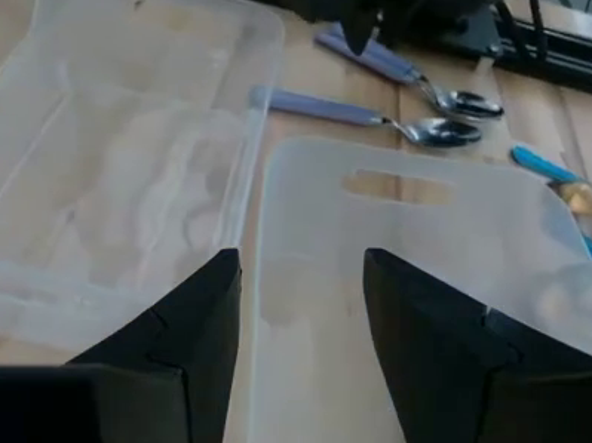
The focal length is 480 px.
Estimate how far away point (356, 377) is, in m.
0.238
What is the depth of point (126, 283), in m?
0.246
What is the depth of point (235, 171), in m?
0.311
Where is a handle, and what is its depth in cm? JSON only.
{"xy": [288, 101], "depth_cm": 36.7}
